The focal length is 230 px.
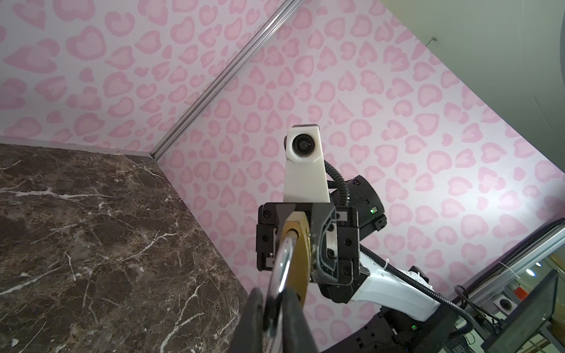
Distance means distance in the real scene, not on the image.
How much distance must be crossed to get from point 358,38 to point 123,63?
0.702 m

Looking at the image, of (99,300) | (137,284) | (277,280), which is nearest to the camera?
(277,280)

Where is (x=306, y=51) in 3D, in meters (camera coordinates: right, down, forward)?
(0.080, -0.409, 0.789)

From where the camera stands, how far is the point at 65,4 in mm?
371

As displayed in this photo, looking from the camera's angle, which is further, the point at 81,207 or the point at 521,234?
the point at 521,234

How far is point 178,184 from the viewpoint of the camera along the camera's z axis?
2.907 ft

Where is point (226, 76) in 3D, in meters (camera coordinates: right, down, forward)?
(-0.209, -0.342, 0.811)

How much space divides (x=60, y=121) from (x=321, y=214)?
666mm

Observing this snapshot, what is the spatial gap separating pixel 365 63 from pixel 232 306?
0.828m

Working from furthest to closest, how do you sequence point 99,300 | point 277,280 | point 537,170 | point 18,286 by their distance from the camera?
1. point 537,170
2. point 99,300
3. point 18,286
4. point 277,280

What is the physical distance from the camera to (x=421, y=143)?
75.2cm

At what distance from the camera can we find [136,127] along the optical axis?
28.00 inches

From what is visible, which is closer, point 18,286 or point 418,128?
point 18,286

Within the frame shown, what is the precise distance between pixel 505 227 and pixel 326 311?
0.592 m

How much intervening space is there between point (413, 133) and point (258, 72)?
0.563 meters

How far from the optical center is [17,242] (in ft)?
1.131

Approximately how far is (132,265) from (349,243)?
485 mm

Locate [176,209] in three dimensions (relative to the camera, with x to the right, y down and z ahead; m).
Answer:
(-0.352, 0.102, 0.733)

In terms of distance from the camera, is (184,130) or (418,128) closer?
(418,128)

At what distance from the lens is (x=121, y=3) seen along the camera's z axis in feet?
1.418

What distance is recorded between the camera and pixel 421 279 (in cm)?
43.7

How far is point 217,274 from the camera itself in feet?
2.283

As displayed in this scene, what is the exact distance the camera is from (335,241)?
215 mm
